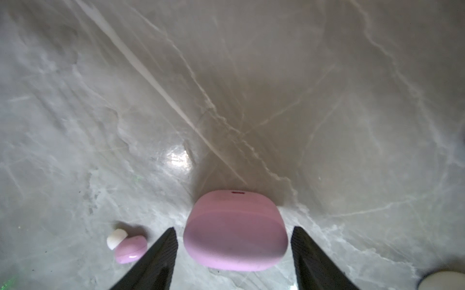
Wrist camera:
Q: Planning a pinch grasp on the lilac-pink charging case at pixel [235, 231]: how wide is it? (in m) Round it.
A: Around 0.05 m, I'd say.
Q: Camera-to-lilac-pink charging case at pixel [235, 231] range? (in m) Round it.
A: About 0.09 m.
